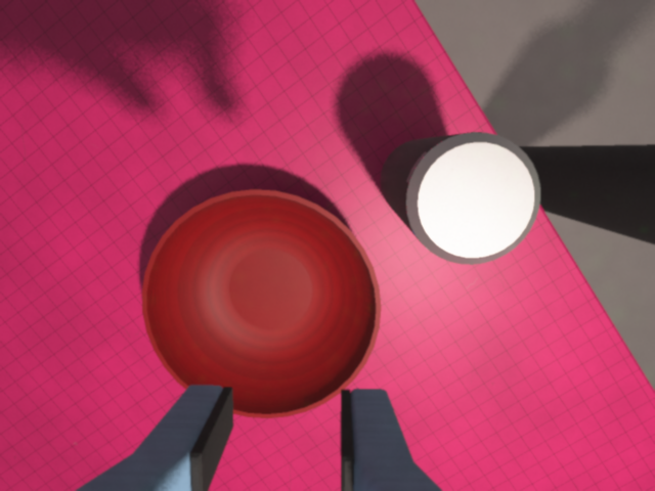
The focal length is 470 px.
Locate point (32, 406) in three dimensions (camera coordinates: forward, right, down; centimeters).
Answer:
(35.6, -22.5, 12.3)

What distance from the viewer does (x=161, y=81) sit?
0.306 metres

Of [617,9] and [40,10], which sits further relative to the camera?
[617,9]

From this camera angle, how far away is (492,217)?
18.4cm

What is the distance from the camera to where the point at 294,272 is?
1.066ft

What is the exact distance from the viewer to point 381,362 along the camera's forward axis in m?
0.341

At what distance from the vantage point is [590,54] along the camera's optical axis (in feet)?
3.404

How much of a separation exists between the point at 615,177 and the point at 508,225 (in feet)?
1.029

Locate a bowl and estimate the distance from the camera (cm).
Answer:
[262, 302], 33.0 cm

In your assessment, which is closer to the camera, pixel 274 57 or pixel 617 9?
pixel 274 57

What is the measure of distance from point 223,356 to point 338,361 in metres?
0.081

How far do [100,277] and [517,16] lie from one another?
1043 mm

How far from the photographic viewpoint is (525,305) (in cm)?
32.9

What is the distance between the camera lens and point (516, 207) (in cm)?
18.3

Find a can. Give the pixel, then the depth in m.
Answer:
[463,194], 0.182 m

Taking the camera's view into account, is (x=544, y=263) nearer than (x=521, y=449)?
Yes

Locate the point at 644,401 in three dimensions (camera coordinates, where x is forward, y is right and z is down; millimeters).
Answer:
(342, 231, 114)

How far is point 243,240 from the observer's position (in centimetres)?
32.1

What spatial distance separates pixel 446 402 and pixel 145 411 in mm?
226
